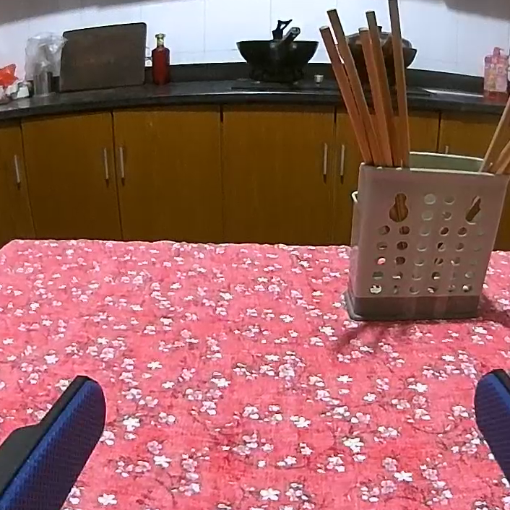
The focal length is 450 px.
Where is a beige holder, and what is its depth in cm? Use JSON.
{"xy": [426, 221], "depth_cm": 36.6}
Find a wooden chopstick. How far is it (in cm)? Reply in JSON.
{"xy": [402, 152], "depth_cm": 34.3}
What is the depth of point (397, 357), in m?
0.350
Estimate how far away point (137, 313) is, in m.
0.399
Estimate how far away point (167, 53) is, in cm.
179.7
